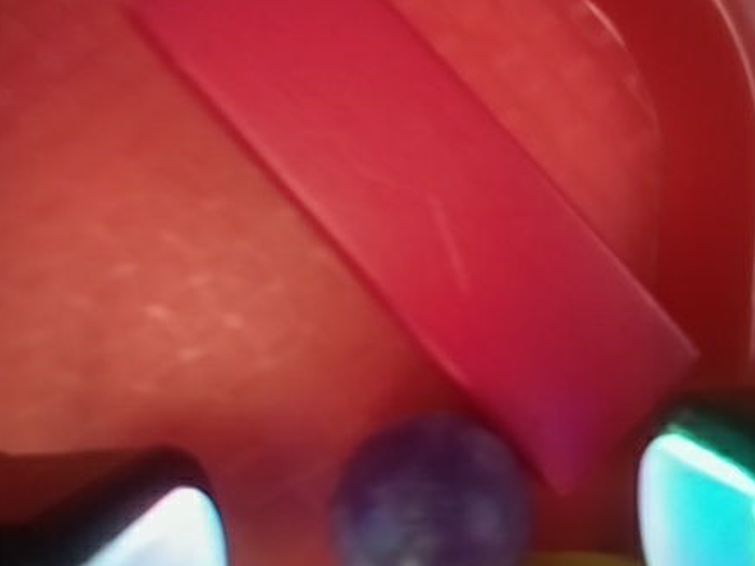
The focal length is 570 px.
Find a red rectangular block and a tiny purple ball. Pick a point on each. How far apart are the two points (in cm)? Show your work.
Red rectangular block: pixel (356, 115), depth ~ 7.8 cm
Tiny purple ball: pixel (431, 515), depth ~ 6.5 cm
Offset in the image plane ~ 5.1 cm
Depth offset = 7.8 - 6.5 = 1.3 cm
Total distance = sqrt(offset in the image plane**2 + depth offset**2) = sqrt(5.1**2 + 1.3**2) = 5.3 cm
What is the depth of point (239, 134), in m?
0.077
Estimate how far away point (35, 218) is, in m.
0.085
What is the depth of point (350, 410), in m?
0.086
